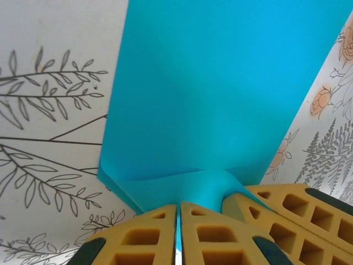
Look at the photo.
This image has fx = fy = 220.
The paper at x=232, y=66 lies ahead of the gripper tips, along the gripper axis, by 17 mm.
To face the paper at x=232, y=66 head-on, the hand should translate 20 mm right and 59 mm up.
